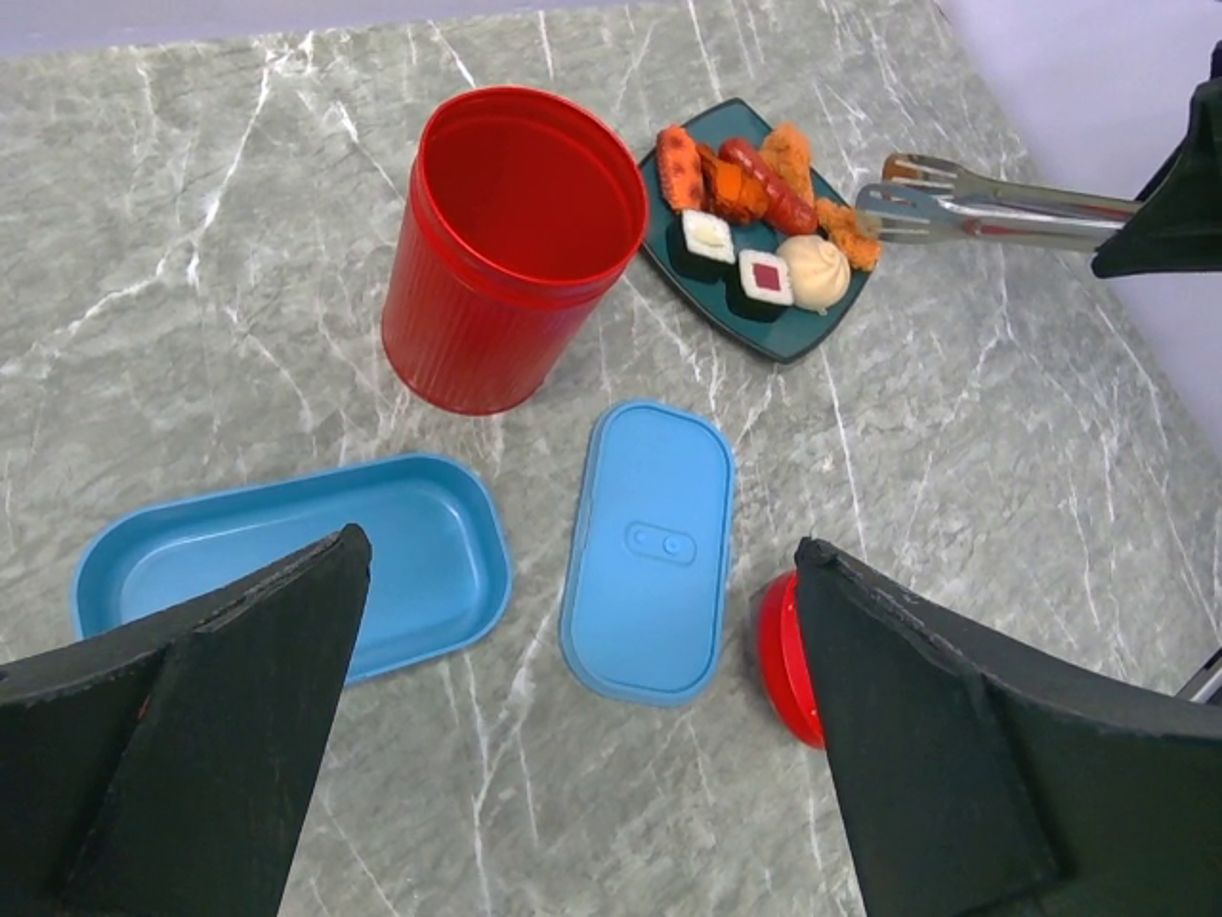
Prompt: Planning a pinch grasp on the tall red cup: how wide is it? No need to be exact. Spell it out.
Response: ten centimetres

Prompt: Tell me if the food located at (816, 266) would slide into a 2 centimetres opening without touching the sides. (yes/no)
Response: no

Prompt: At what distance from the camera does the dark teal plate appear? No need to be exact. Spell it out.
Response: fifty-four centimetres

